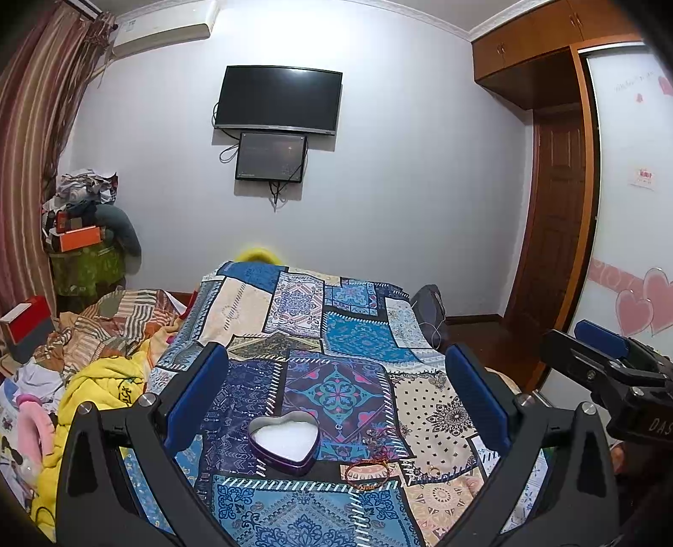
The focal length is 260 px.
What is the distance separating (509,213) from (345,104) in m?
1.59

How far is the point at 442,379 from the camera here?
0.49 metres

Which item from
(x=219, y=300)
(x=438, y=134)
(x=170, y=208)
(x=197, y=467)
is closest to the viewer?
(x=197, y=467)

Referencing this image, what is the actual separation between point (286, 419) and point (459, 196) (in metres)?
1.87

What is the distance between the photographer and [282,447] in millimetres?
280

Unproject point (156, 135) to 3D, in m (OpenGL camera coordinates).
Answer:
(-1.188, 0.904, -1.230)

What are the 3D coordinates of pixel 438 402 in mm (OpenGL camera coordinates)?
(199, -252, -438)

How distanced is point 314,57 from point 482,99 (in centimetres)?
135.0

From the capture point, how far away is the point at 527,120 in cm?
159.7

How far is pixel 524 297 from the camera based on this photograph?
1.79m

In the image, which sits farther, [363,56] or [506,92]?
[506,92]

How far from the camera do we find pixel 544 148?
4.820 feet

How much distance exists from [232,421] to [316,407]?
0.14m

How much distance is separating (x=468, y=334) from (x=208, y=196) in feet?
7.18

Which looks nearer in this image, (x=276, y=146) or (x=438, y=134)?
(x=276, y=146)

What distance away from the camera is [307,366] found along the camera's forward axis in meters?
0.49

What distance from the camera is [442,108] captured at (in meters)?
1.50

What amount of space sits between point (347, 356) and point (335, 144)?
1330 mm

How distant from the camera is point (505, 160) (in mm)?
1695

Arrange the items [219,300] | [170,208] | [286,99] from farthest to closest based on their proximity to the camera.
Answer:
[170,208] → [286,99] → [219,300]

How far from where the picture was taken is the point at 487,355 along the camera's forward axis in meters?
1.65

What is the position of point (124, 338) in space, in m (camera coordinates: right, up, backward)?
(-0.771, -0.239, -0.691)
